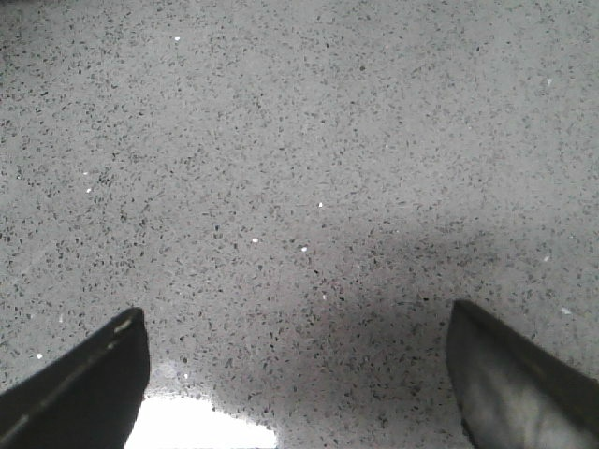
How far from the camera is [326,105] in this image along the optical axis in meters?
0.28

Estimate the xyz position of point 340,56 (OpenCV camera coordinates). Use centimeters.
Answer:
(2.8, -9.9, 29.2)

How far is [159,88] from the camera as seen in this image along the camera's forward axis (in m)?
0.29

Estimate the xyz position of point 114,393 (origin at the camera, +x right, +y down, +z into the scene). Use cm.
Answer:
(-3.5, 3.5, 9.0)

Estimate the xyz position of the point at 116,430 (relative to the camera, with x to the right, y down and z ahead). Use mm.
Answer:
(-35, 43, 92)

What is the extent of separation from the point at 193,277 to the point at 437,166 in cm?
15.4

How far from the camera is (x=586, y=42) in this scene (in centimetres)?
29.4

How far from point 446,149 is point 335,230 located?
8.3 centimetres

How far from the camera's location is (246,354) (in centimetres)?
24.3

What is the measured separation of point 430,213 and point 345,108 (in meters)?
0.08

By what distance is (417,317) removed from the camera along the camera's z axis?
247 mm

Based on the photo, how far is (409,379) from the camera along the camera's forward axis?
0.24 m

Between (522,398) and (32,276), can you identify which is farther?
(32,276)

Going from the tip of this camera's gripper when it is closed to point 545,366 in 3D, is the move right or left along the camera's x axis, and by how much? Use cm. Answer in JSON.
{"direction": "right", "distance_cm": 4.1}

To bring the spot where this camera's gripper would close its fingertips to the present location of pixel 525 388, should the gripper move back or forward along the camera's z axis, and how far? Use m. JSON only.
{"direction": "back", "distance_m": 0.036}

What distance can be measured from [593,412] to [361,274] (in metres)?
0.18

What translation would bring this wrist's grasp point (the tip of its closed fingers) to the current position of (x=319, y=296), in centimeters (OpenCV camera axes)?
(1.0, 1.3, 13.4)

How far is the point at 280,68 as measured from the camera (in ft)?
0.95

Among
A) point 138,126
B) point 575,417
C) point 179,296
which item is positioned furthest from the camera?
point 138,126

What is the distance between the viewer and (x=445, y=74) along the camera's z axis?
0.944 feet

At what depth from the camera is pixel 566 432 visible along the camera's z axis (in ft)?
0.22

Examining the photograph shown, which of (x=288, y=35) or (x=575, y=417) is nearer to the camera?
(x=575, y=417)

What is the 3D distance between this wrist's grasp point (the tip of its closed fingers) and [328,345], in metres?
0.13

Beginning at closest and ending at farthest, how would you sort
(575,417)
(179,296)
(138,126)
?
(575,417) < (179,296) < (138,126)

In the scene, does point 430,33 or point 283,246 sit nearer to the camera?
point 283,246

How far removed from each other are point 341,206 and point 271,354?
90 mm

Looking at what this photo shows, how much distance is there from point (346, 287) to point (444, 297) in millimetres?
53
